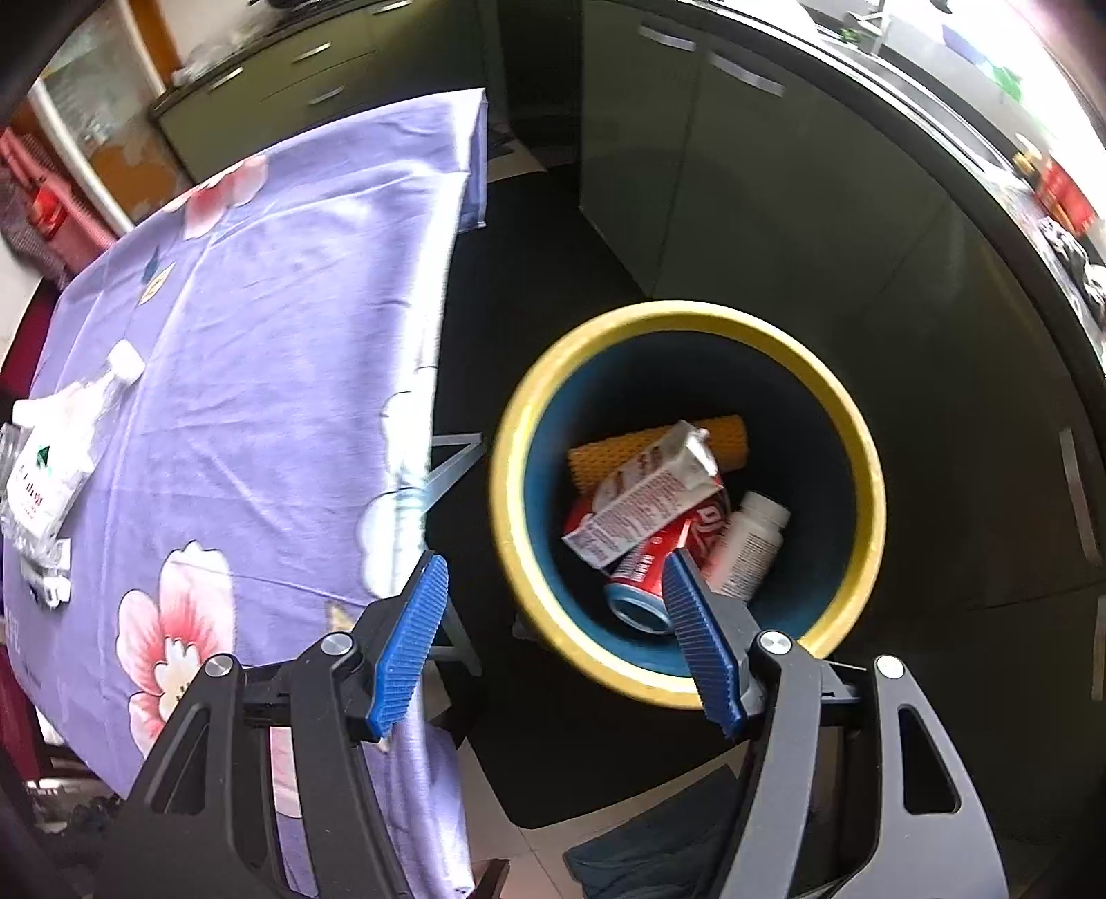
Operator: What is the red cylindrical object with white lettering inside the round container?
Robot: A drink can
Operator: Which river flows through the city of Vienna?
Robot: The Danube
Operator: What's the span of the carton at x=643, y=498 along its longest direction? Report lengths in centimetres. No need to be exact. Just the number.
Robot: 12
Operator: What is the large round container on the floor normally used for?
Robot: It is normally used for holding rubbish or other discarded items.
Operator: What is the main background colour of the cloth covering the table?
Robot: Light purple
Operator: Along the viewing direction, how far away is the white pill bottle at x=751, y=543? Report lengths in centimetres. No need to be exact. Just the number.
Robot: 28
